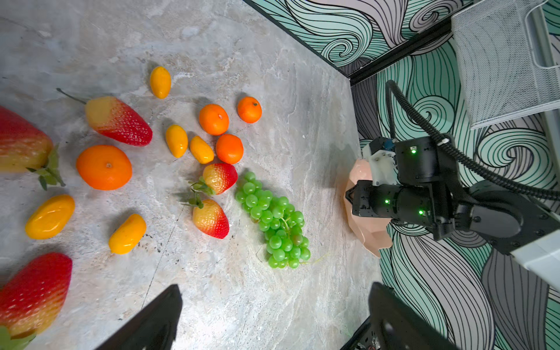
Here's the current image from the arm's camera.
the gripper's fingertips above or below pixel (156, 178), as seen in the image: Below.
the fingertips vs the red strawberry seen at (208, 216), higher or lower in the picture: Lower.
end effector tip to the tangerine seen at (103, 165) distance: 7.9 inches.
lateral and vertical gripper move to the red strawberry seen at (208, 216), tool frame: Left: 3.4 inches, down: 2.6 inches.
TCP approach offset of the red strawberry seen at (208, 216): 5.6 inches.
